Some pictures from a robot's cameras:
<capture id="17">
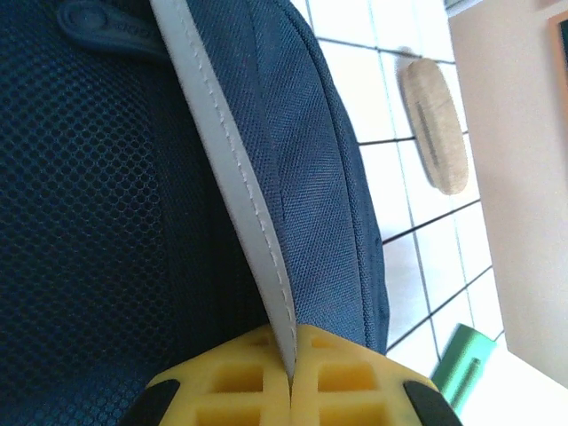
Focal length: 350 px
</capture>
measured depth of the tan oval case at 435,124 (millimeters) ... 385
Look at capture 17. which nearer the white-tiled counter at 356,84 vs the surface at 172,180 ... surface at 172,180
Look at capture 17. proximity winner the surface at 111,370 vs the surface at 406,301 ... surface at 111,370
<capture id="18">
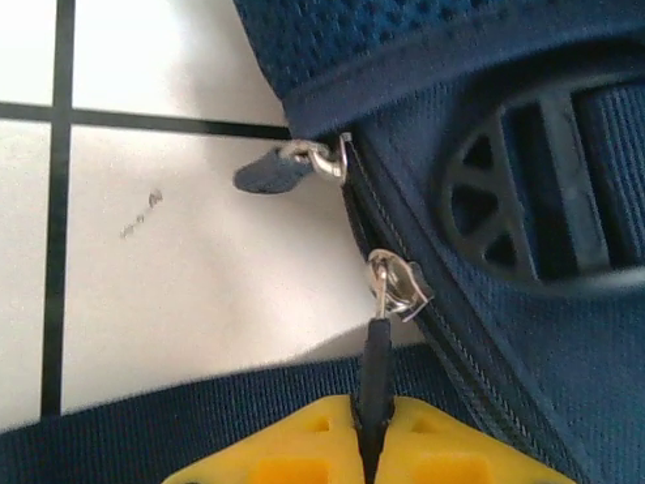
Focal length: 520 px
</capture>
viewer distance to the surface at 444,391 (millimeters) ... 135
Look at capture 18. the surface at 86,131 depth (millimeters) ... 120
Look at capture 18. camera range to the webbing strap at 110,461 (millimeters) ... 116
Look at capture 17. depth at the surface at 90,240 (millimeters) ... 82
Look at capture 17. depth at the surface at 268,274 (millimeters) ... 70
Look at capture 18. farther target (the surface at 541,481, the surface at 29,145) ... surface at 29,145
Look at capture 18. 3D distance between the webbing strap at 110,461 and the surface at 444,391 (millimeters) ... 82
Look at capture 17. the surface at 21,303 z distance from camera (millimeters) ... 74
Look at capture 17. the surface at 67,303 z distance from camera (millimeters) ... 79
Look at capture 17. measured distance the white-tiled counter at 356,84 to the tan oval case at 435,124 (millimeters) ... 106
